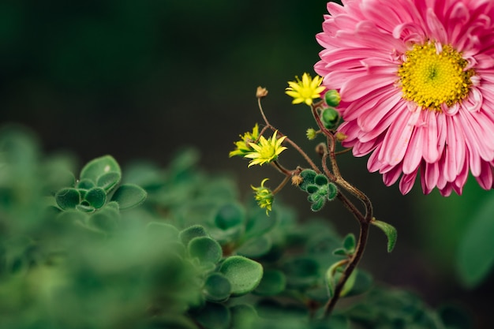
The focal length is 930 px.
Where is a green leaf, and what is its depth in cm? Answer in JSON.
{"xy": [241, 274], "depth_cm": 23.8}
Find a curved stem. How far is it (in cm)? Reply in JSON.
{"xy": [348, 268], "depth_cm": 25.3}
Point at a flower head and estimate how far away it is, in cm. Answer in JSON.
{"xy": [265, 150], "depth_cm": 23.7}
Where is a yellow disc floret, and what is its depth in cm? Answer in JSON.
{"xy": [434, 76], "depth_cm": 26.1}
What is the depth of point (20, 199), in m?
0.21
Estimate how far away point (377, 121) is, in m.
0.26
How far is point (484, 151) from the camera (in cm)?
24.3
